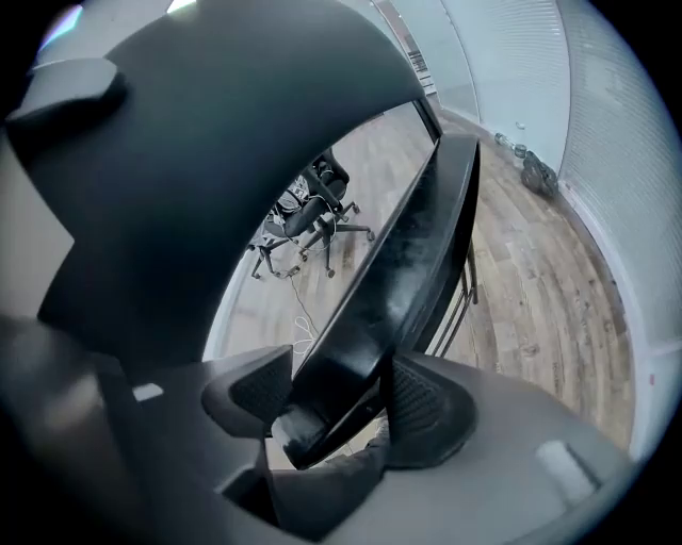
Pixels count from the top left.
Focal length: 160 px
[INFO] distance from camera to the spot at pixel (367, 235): 115 centimeters.
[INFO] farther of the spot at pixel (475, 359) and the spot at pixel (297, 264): The spot at pixel (297, 264).
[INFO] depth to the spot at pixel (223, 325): 194 centimeters.
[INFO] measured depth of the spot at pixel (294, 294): 136 centimeters.
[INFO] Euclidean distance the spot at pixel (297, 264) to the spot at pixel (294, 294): 31 centimeters.
